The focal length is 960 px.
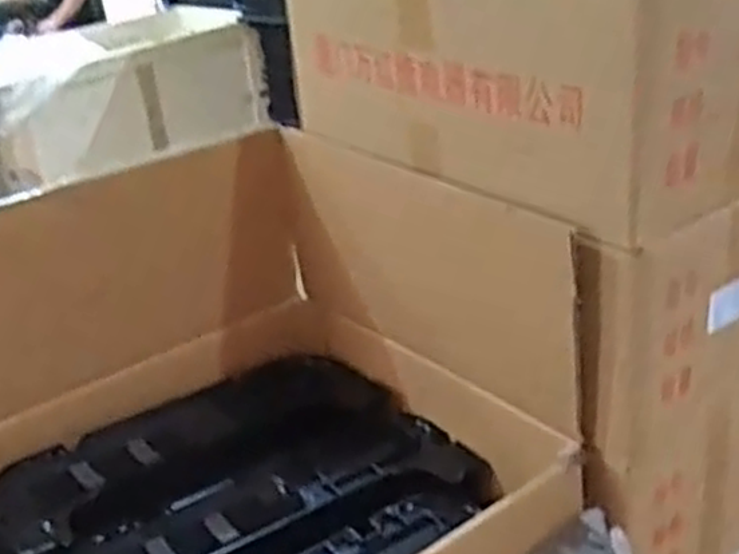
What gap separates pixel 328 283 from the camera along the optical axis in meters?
1.332

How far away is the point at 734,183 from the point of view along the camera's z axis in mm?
985

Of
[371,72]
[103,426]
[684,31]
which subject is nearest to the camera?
[684,31]

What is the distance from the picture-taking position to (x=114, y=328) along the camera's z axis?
122.2 cm

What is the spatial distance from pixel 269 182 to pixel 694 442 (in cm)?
63.0

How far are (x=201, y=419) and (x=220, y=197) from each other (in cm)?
28.6

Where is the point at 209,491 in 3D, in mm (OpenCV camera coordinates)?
(-188, 253, 1152)

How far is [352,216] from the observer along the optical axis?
1261mm

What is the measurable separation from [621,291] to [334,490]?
17.04 inches

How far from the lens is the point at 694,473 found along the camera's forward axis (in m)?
1.108

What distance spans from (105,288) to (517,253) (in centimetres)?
51.3

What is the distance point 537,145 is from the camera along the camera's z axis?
93.6 centimetres

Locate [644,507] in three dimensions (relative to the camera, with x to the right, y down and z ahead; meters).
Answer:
(0.310, 0.260, 1.067)

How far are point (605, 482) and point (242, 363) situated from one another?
0.526 meters

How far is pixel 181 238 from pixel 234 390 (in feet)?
0.701

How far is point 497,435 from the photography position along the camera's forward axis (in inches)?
48.34

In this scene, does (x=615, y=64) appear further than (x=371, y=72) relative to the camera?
No

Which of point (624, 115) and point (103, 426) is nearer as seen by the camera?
point (624, 115)

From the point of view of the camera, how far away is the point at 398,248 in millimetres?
1226

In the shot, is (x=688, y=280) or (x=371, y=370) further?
(x=371, y=370)

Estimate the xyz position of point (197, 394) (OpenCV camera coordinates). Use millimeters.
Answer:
(-225, 153, 1279)

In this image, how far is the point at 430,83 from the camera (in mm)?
1029

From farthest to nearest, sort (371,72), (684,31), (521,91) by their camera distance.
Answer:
(371,72) > (521,91) > (684,31)
